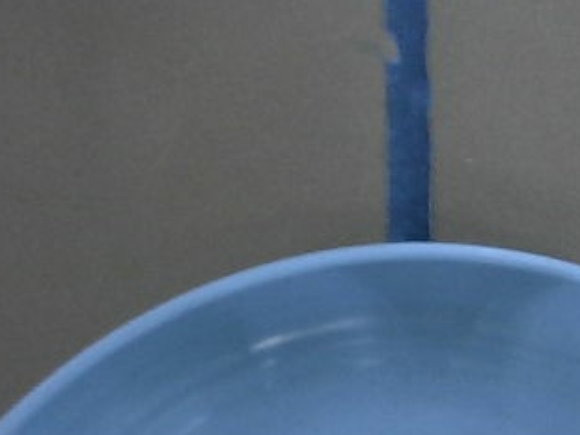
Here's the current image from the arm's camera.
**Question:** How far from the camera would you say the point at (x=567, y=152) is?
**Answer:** ~18.0 centimeters

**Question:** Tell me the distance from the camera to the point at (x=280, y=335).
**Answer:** ~16.3 centimeters

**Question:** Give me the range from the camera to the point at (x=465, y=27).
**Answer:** ~18.5 centimeters

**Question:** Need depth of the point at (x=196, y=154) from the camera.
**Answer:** ~18.2 centimeters

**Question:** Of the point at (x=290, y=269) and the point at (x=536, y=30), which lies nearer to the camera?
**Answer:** the point at (x=290, y=269)

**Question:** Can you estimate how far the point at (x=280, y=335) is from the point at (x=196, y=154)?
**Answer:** ~4.4 centimeters

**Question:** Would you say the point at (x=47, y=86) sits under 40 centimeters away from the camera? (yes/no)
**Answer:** yes

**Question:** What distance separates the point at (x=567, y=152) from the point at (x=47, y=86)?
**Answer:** ~11.1 centimeters

